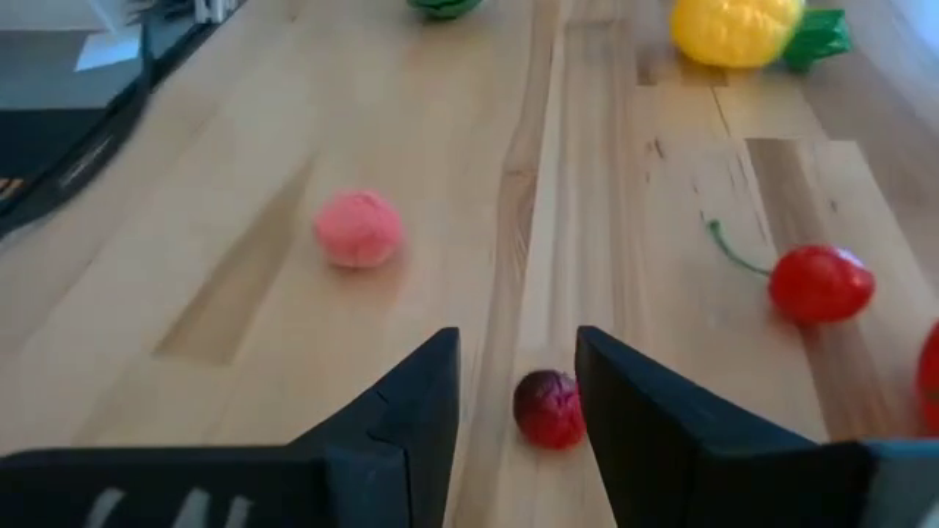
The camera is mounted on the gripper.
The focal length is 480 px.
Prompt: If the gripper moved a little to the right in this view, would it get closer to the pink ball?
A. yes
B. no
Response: B

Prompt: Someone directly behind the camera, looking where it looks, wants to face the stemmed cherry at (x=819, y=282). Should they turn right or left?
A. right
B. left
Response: A

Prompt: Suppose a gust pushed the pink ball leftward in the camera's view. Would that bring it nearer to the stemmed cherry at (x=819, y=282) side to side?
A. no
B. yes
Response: A

